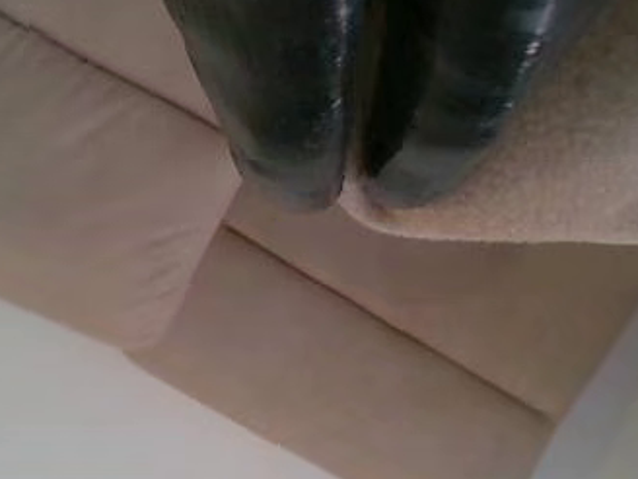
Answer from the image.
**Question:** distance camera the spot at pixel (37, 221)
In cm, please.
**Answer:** 57.9

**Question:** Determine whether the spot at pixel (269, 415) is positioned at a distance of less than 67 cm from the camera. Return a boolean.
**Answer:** False

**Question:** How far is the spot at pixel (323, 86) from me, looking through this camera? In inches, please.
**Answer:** 2.6

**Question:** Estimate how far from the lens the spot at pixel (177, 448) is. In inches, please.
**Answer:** 37.1

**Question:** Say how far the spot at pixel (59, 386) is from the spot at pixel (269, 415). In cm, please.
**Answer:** 25.5

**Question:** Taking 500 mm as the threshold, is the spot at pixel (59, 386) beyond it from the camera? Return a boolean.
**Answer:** True

